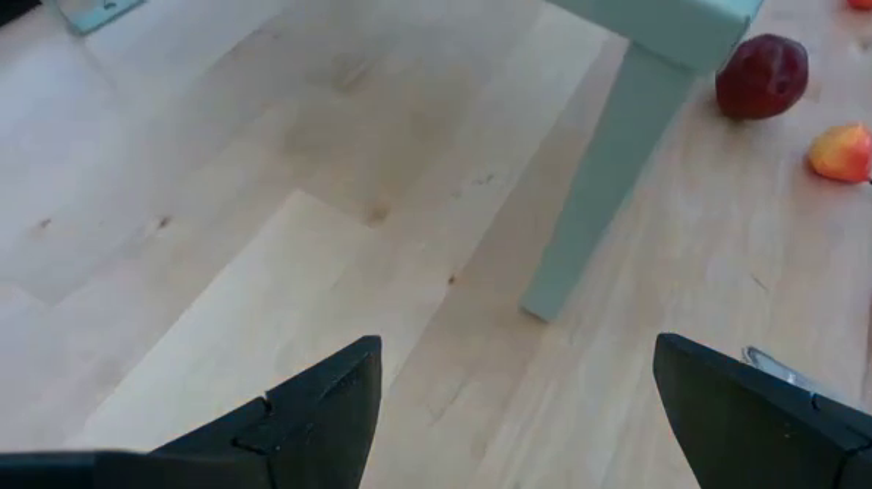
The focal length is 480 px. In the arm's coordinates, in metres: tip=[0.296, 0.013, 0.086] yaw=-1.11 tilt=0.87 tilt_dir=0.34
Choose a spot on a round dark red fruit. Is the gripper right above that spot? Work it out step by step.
Round dark red fruit: pixel (764, 75)
Spot straight below the gripper: (466, 428)
Error right in the picture ≈ 0.158 m
Error up in the picture ≈ 0.184 m
Picture right, in the arm's axes = (cos(yaw), sin(yaw)) = (cos(-1.11), sin(-1.11)) = (0.445, -0.896)
Picture up, in the arm's axes = (-sin(yaw), cos(yaw)) = (0.896, 0.445)
Move = error right × picture right + error up × picture up = 0.158 × (0.445, -0.896) + 0.184 × (0.896, 0.445) = (0.235, -0.060) m
Goal = tip + move = (0.296, 0.013) + (0.235, -0.060) = (0.531, -0.047) m
Length of the move = √(0.235² + (-0.060)²) = 0.243 m
Lined up (within 0.02 m)? 0.243 ≥ 0.02, so no
